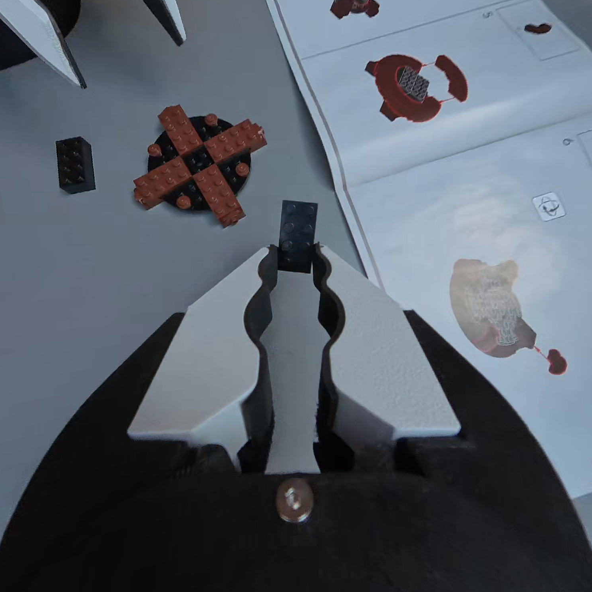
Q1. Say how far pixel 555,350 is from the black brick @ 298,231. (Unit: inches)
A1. about 6.2 in

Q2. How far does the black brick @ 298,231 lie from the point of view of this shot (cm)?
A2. about 14.5 cm

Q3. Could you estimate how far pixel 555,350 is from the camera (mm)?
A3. about 178 mm

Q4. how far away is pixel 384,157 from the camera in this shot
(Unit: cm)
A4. about 18.9 cm

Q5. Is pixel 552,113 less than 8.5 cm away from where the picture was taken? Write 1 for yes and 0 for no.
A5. 0

